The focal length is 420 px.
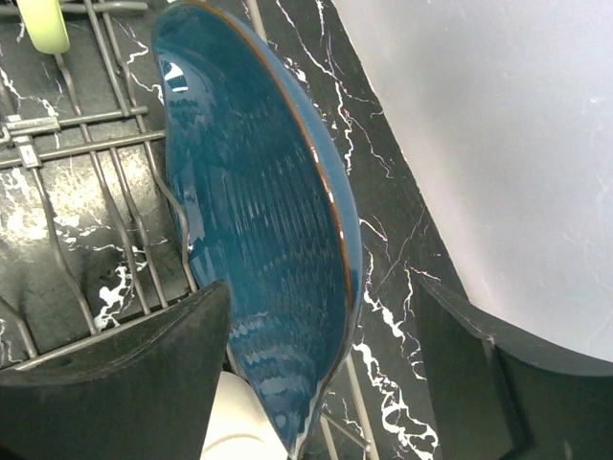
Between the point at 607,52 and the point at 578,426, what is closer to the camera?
the point at 578,426

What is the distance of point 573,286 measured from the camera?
11.44 inches

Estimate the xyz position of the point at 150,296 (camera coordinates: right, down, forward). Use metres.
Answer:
(-0.092, 0.039, 0.249)

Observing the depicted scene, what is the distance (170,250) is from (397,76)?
0.208m

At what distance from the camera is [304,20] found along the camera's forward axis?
0.294 meters

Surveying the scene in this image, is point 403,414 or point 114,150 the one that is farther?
point 403,414

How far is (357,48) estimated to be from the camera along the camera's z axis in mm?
314

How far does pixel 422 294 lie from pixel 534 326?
275 millimetres

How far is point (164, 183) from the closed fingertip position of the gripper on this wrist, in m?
0.138

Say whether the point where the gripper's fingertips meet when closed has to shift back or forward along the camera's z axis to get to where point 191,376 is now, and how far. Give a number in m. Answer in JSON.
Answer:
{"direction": "back", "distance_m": 0.040}

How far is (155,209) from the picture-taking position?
0.250 meters

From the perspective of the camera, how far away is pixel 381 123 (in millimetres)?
325

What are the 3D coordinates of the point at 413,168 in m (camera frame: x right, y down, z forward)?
(0.089, -0.051, 0.342)

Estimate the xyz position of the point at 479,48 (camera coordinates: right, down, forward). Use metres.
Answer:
(0.107, -0.112, 0.251)

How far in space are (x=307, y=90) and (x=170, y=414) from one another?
0.248 meters

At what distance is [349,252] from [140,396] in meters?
0.066

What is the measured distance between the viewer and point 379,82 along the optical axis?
1.058ft

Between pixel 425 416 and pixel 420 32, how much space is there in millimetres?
304

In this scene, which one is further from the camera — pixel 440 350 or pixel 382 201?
pixel 382 201

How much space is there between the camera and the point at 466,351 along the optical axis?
94 mm

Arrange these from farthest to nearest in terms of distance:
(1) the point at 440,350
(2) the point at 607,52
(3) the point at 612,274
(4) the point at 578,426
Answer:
(3) the point at 612,274
(2) the point at 607,52
(1) the point at 440,350
(4) the point at 578,426

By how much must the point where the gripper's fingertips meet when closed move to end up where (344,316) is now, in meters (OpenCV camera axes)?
(0.006, 0.007, -0.018)

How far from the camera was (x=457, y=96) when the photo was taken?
282mm

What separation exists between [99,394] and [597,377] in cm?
7.1

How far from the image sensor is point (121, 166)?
0.242m

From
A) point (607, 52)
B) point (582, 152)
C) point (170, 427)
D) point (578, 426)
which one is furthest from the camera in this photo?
point (582, 152)

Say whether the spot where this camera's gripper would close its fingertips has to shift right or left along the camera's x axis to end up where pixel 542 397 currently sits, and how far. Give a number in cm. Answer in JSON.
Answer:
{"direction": "right", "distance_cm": 3.0}
